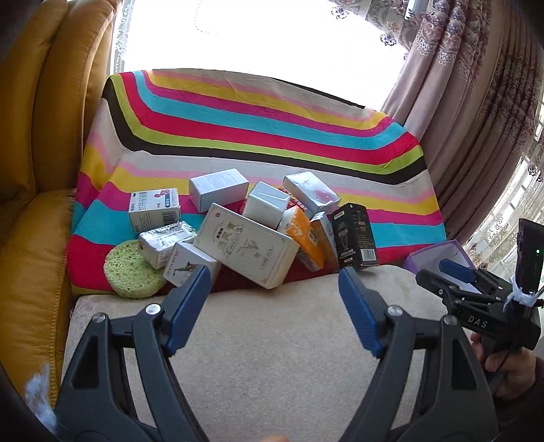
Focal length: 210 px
### Any green sponge in view?
Yes

### distance camera the black box
Tell me briefly.
The z-distance from the camera to the black box is 23.7 cm.

### Compute the depth of the orange box located at (306, 241) in camera coordinates. Tell me briefly.
The orange box located at (306, 241) appears at a camera distance of 24.8 cm.

### Locate a striped blanket with one point.
(272, 135)

